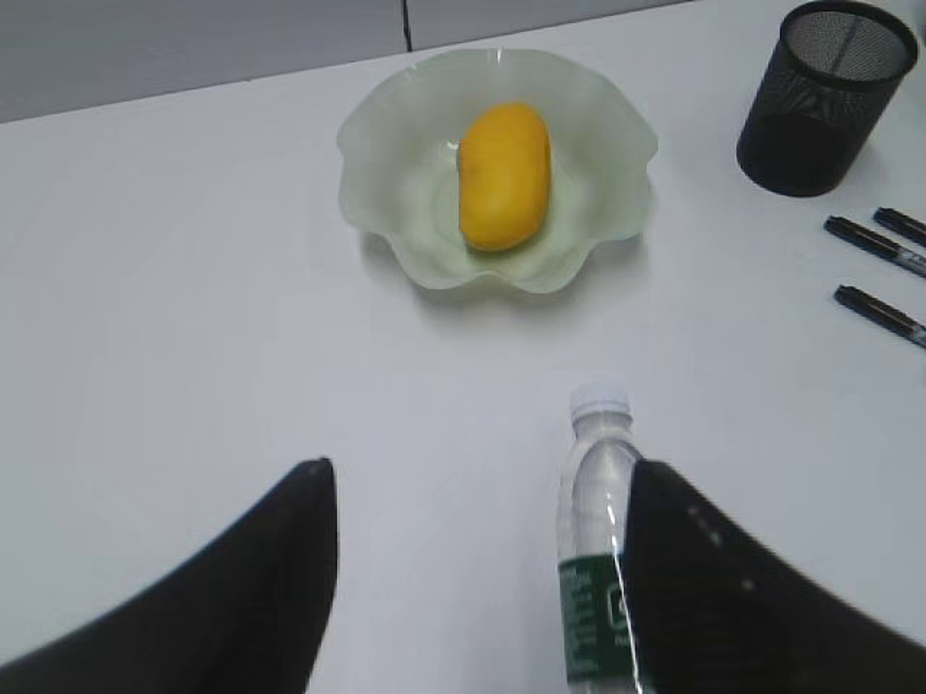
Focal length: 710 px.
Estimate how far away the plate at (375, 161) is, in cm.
46.1
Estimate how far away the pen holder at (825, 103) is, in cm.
43.5
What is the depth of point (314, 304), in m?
0.47
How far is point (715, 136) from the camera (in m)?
0.54
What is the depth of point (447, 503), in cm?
40.0
